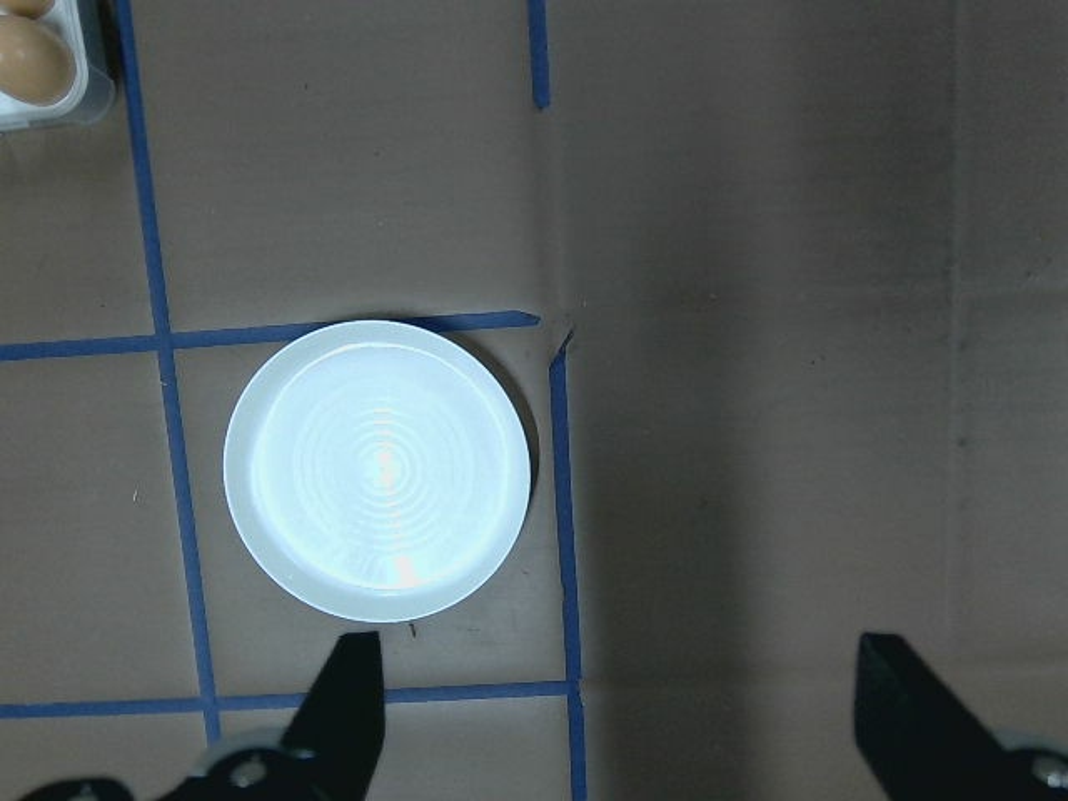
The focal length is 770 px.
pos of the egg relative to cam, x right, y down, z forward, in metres (-0.268, -0.182, 0.406)
